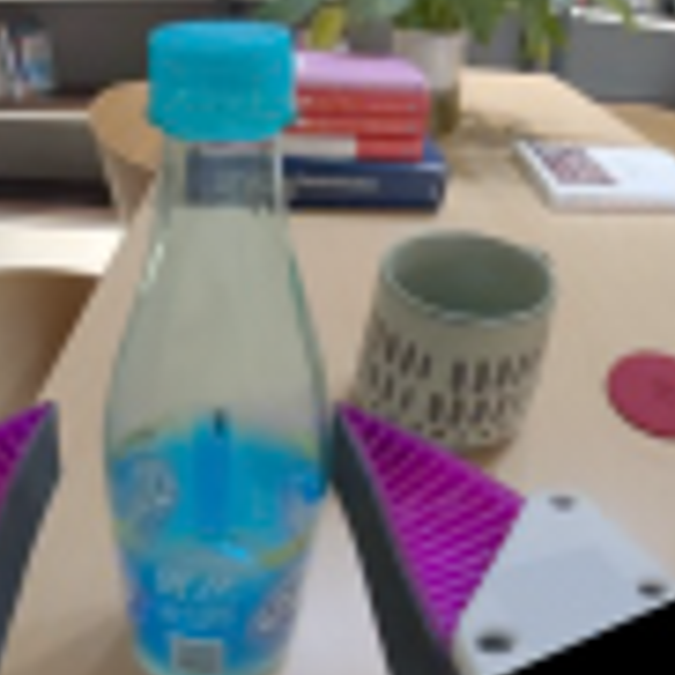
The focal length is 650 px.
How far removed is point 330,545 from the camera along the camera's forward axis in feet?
0.949

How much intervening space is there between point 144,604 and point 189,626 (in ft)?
0.051

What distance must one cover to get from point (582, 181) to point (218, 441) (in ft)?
1.973

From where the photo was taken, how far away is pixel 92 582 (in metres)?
0.253

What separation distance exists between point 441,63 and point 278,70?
71.2 cm

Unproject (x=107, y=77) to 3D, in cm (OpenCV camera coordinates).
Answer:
(-81.5, -91.9, 208.2)

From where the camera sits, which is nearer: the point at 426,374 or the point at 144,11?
the point at 426,374

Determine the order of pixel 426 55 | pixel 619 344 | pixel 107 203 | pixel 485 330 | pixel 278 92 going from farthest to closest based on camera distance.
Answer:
pixel 107 203 > pixel 426 55 > pixel 619 344 > pixel 485 330 > pixel 278 92

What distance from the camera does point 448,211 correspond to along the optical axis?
604mm

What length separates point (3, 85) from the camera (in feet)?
6.280

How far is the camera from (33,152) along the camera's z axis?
7.432 feet

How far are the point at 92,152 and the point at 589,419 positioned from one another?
231.1 centimetres

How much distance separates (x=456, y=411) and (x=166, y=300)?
206 mm

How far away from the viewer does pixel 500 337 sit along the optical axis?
0.294m

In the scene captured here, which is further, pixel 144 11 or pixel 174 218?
pixel 144 11

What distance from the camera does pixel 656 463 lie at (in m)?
0.336

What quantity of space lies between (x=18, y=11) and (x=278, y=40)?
7.786 ft

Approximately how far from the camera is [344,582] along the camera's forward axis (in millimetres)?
274

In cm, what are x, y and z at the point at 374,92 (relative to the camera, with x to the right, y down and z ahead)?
(3.8, -21.3, 54.7)

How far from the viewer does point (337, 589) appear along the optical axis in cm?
27.0

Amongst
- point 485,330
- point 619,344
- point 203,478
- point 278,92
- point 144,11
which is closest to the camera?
point 278,92

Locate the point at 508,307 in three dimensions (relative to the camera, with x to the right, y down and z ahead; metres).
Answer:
(0.098, -0.013, 0.365)

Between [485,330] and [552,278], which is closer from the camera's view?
[485,330]
